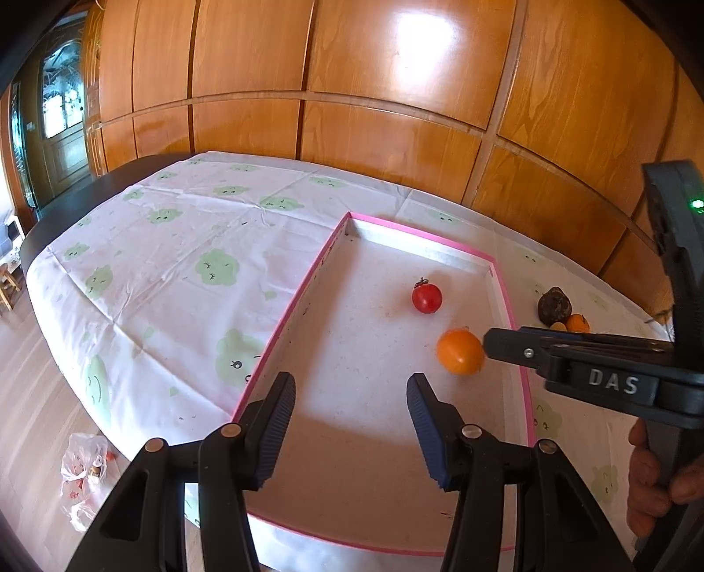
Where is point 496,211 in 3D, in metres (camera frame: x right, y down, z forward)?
(0.302, -0.196, 0.476)

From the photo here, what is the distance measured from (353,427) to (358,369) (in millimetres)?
46

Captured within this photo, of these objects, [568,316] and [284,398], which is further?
[568,316]

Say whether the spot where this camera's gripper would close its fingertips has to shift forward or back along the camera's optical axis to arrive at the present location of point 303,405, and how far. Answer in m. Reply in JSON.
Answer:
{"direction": "forward", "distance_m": 0.039}

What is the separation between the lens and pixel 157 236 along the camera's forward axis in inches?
11.38

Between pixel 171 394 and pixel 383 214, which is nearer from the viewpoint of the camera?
pixel 171 394

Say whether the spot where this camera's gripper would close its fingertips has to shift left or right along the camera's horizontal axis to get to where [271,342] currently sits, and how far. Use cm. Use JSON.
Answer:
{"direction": "left", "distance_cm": 5.0}

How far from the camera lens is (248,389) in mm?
143

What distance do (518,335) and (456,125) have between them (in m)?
0.460

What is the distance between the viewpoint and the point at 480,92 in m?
0.330

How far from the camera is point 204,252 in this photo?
27.3 cm

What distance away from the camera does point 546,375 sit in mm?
83

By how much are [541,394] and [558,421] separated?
35 mm

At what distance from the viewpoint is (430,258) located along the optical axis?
1.028 feet

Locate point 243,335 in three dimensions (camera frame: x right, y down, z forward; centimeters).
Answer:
(-8.5, 2.3, 20.4)

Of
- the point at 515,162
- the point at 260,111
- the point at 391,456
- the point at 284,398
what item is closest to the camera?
the point at 284,398

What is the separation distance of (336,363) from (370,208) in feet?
0.892

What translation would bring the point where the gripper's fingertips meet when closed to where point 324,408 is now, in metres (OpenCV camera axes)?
(-0.017, 0.033, 0.040)

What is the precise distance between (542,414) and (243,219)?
0.408m

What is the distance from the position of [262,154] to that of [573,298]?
727mm

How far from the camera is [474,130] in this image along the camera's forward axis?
0.391 meters

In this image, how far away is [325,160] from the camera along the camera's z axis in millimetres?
535

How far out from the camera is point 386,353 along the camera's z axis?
209mm

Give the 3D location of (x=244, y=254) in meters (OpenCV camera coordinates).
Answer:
(-0.116, -0.057, 0.277)

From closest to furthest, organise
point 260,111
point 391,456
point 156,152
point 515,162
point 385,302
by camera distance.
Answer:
point 391,456
point 385,302
point 515,162
point 260,111
point 156,152

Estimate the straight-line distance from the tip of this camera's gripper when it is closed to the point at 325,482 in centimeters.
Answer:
7.2

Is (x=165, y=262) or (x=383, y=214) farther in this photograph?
(x=383, y=214)
